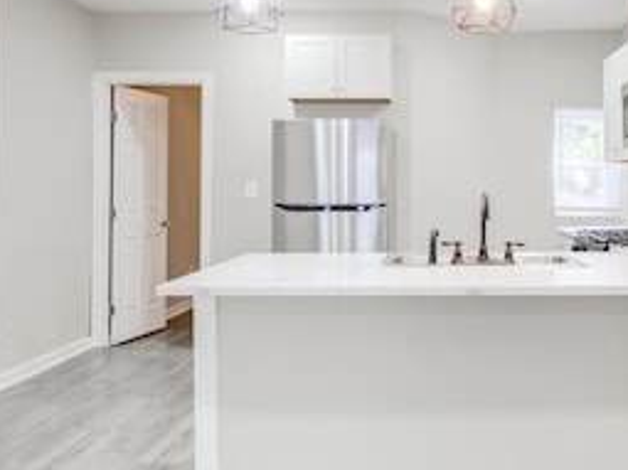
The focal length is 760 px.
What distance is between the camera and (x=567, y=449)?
253cm

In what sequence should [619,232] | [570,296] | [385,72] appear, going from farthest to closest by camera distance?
[385,72], [619,232], [570,296]

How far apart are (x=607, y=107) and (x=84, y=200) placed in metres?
3.70

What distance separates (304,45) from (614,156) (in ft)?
7.51

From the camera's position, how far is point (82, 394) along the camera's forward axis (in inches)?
179

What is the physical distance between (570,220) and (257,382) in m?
4.04

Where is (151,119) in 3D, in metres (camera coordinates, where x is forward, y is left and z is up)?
(6.27, 1.28, 0.95)

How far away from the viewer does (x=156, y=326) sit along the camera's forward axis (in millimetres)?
6441

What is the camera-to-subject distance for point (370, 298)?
2.57 meters

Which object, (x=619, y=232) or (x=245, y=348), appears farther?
(x=619, y=232)

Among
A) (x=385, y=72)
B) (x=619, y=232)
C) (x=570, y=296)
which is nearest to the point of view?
(x=570, y=296)

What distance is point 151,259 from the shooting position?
6400mm

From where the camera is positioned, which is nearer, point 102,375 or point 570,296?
point 570,296

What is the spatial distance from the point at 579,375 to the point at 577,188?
12.3 ft

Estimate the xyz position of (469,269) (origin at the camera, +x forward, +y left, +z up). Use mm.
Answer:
(2539, -532, -113)

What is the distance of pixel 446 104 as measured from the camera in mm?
5622

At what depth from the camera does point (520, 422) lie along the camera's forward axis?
2.55 meters

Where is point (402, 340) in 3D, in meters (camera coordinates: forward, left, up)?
(2.57, -0.31, -0.35)

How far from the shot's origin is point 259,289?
228cm

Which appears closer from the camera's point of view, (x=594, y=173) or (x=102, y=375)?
(x=102, y=375)

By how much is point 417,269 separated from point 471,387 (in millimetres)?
434

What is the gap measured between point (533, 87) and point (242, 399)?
419 centimetres

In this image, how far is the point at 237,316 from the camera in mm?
2622
